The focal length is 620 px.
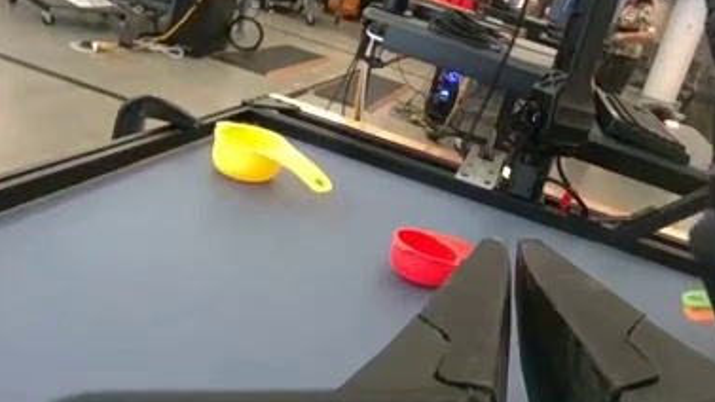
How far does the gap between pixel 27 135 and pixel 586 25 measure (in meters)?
2.705

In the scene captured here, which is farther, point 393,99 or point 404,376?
point 393,99

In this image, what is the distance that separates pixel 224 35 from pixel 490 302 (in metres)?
5.107

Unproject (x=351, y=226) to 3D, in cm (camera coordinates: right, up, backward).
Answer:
(-0.3, -2.4, -60.4)

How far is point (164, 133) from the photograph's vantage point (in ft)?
2.212

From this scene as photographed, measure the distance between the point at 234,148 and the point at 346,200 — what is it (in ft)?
0.405

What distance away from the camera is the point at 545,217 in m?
0.737

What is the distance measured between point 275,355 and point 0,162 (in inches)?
99.01

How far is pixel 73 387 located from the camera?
1.145ft

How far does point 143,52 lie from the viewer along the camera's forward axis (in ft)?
14.758

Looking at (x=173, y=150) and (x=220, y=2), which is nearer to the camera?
(x=173, y=150)

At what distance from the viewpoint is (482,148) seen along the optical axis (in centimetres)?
91.1

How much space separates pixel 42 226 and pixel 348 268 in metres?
0.225

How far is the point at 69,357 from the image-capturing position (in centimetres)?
36.8

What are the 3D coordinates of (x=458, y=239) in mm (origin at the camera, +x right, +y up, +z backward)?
(96, -37, -578)

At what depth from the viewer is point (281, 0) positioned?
5.543m

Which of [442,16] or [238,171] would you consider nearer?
[238,171]

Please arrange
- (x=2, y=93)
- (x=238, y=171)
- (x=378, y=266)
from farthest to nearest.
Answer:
(x=2, y=93) → (x=238, y=171) → (x=378, y=266)

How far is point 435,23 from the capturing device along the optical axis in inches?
46.09

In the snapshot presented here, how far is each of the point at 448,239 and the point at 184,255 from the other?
0.730 feet

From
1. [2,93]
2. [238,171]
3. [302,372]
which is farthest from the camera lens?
[2,93]

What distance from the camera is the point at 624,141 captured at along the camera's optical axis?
3.425ft

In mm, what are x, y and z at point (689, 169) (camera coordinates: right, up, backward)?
(591, 53, -1017)
